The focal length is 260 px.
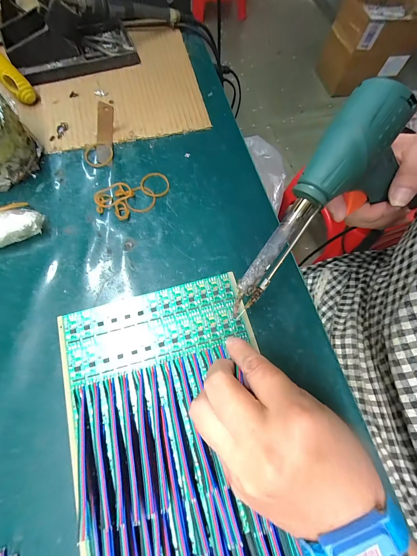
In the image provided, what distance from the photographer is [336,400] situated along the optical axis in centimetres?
21.7

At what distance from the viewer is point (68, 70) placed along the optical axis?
0.319 meters

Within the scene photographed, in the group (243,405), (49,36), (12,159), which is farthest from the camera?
(49,36)

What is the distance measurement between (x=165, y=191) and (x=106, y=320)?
0.150 m

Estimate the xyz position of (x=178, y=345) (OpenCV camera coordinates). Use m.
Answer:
(-0.027, 0.060, 0.229)

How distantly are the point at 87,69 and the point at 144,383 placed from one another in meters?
0.382

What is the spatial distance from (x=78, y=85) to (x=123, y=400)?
370 mm

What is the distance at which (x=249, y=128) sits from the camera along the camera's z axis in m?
1.333

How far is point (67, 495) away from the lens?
192 millimetres

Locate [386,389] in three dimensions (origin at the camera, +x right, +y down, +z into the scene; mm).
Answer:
(156, 98, 227)

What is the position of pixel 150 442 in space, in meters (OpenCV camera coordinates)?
(-0.045, 0.128, 0.201)

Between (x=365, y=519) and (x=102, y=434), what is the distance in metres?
0.180

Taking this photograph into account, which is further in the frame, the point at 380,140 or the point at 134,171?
the point at 134,171

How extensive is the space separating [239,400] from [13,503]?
0.190 meters

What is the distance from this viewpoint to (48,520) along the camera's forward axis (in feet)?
0.614

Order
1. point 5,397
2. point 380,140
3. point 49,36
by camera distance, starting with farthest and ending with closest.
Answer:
point 49,36, point 5,397, point 380,140

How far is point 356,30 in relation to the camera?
134.1 cm

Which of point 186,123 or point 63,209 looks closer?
point 63,209

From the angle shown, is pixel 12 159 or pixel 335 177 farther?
pixel 12 159

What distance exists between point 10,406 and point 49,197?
20.1 cm

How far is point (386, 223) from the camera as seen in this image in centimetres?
24.5

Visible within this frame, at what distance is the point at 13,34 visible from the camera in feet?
1.015

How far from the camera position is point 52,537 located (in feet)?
0.602
